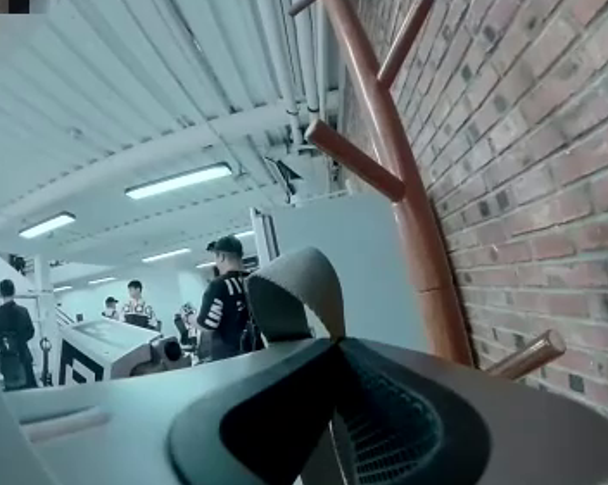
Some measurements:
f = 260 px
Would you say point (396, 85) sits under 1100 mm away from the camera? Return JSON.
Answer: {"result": true}
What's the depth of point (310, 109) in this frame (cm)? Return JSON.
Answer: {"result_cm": 186.5}
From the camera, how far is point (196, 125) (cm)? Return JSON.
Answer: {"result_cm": 235.6}
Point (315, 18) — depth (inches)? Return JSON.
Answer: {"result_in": 40.7}
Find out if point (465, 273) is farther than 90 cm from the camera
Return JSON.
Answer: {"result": false}
